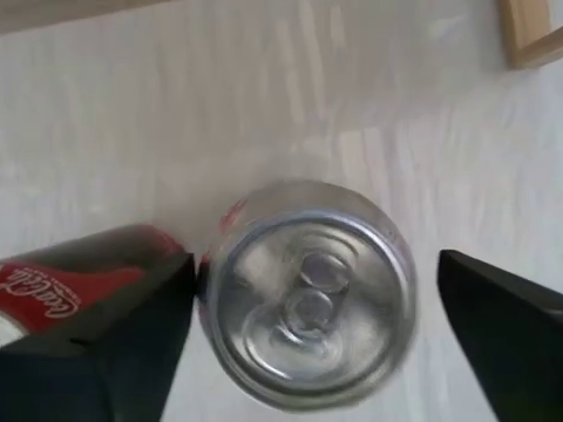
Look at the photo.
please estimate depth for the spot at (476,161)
about 21.1 centimeters
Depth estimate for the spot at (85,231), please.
about 21.7 centimeters
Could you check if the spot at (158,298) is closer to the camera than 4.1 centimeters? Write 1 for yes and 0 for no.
0
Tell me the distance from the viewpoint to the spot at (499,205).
about 21.2 centimeters
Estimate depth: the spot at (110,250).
about 15.8 centimeters
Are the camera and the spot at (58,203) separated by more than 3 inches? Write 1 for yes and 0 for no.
1
